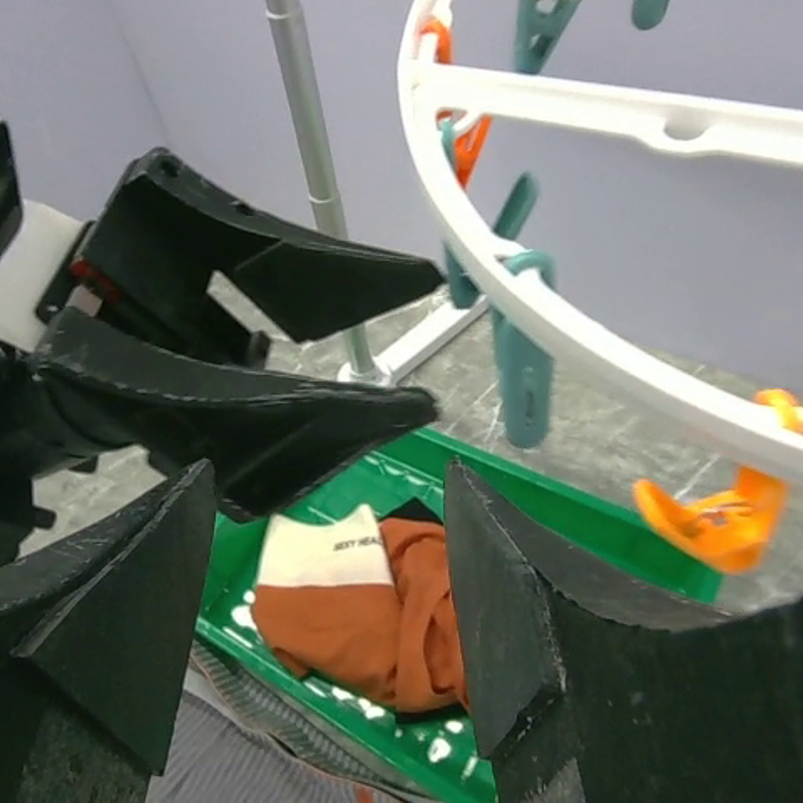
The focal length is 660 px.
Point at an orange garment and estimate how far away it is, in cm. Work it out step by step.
Pixel: (348, 619)
Endpoints: (342, 522), (365, 696)
Apparent size = √((365 - 342)² + (696 - 522)²) = 176 px
Physical size ≈ 14.2 cm
Depth = focal length × physical size / apparent size = 660 × 14.2 / 176 = 53.2 cm
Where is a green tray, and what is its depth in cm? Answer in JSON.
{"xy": [434, 753], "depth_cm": 47.3}
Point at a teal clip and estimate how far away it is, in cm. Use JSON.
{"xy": [524, 363], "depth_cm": 19.3}
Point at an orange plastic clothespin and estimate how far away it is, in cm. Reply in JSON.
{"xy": [725, 527], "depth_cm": 16.9}
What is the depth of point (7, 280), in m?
0.212
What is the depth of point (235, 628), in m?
0.566
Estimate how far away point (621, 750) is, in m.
0.058
